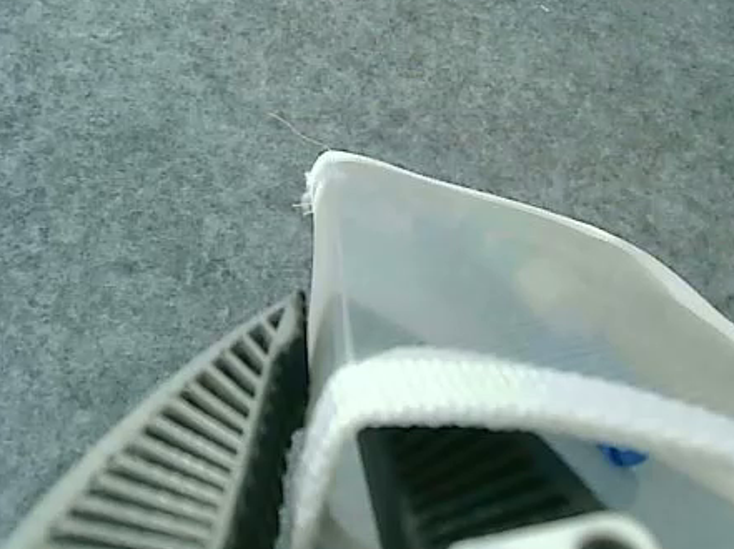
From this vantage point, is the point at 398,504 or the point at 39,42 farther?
the point at 39,42

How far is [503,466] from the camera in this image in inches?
3.65

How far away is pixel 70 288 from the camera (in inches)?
10.63

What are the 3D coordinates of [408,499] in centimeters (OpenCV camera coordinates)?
(0.5, 2.7, 9.0)

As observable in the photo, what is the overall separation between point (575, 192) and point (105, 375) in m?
0.188

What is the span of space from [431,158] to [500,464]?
0.214 meters

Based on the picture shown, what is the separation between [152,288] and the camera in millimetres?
271

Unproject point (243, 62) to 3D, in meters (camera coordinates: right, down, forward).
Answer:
(-0.050, -0.087, 0.305)

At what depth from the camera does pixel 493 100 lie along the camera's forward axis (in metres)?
0.309

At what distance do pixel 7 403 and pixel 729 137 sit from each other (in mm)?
293

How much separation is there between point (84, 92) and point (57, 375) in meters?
0.111

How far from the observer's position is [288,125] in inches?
11.64

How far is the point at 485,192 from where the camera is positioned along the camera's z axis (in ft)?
0.948

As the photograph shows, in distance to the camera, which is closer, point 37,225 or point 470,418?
point 470,418

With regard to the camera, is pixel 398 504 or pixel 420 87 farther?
pixel 420 87

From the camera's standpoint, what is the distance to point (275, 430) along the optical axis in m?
0.110

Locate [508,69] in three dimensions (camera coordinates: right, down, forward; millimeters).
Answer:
(60, -88, 314)

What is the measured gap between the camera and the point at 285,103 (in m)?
0.299

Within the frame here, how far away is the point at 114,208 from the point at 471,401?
21.4cm

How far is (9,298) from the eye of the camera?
0.878 feet

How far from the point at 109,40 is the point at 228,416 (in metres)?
0.245
